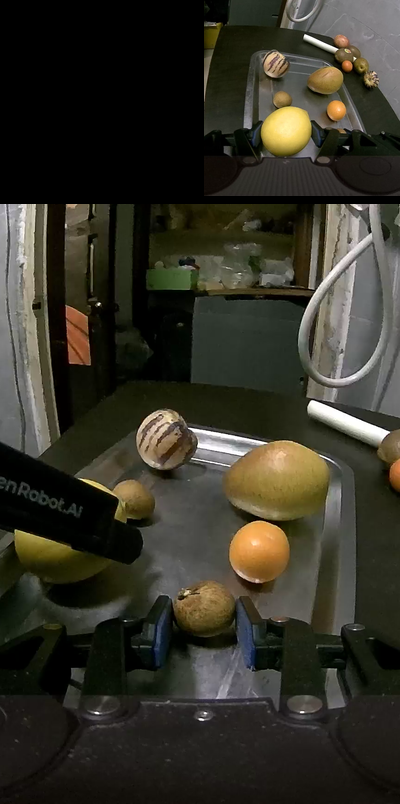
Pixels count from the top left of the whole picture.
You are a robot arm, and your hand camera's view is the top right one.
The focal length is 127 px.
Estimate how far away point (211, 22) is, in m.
1.101
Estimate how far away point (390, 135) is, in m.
0.129
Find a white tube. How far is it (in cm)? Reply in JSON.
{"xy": [319, 43], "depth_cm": 37.4}
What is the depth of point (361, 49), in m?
0.395
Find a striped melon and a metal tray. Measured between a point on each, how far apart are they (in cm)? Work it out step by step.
Striped melon: pixel (276, 66), depth ≈ 20.8 cm
Metal tray: pixel (253, 80), depth ≈ 20.1 cm
Difference across the image ≈ 4.5 cm
Depth difference = 20.8 − 20.1 = 0.7 cm
Straight-line distance = √(difference across the image² + depth difference²) = √(4.5² + 0.7²) = 4.6 cm
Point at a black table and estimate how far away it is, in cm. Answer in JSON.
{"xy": [229, 70], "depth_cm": 22.4}
